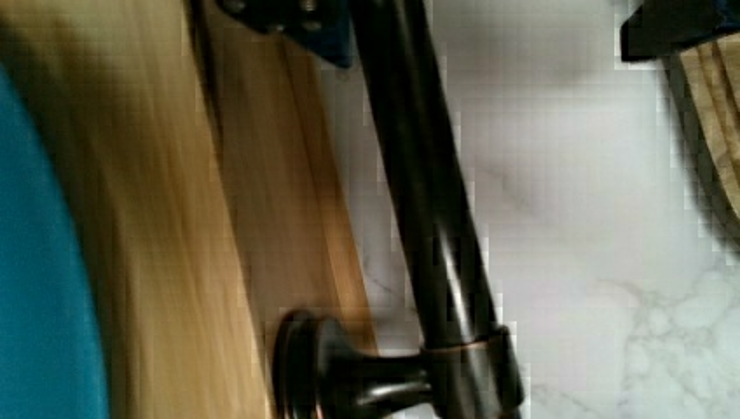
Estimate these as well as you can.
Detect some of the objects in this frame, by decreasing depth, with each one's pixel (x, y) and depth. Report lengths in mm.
dark bronze metal handle: [466, 367], 143 mm
blue round object: [51, 357], 100 mm

